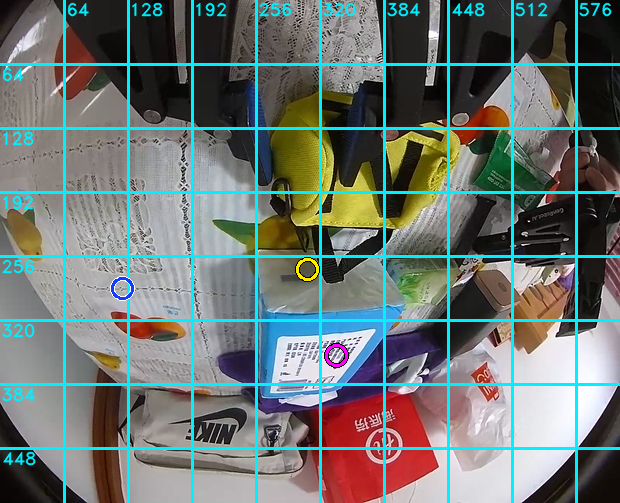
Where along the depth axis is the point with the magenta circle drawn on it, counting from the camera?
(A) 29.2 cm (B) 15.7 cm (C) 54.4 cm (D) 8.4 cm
B

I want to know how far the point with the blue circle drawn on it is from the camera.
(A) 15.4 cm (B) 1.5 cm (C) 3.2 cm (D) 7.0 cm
A

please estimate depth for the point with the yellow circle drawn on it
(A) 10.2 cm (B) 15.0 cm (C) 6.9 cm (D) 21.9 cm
B

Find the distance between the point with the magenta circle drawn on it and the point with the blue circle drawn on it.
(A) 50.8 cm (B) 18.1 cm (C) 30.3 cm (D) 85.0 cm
B

